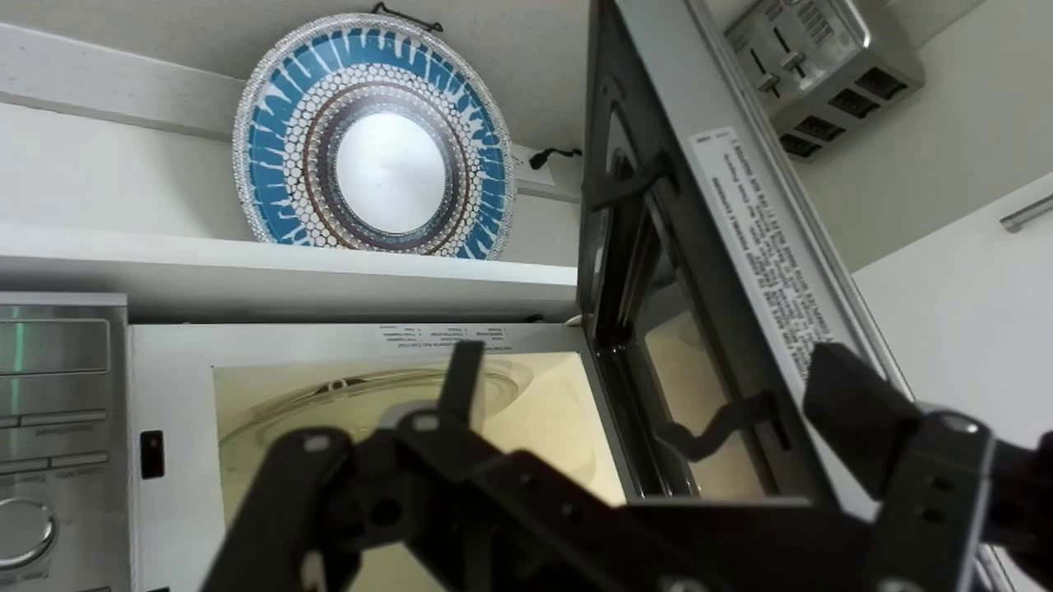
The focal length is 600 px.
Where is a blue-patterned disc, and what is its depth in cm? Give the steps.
Pixel: (374, 146)
Edge pixels: (235, 121), (509, 143)
Size in the image = sqrt((509 - 235)^2 + (143 - 121)^2) = 275 px
Physical size: about 41.0 cm
Distance from the camera = focal length * physical size / size in the image = 600 * 41.0 / 275 = 89.5 cm
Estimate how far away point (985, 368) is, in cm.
74.1
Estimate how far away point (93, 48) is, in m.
0.753
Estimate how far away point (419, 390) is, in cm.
48.8
